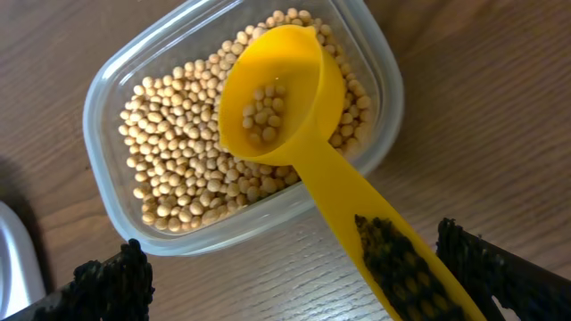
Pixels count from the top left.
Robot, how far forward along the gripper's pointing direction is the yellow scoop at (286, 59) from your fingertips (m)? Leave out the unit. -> 0.081
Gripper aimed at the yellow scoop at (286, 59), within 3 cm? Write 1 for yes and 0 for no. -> 0
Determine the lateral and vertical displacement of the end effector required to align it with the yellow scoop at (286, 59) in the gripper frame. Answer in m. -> right: 0.002, up: 0.056
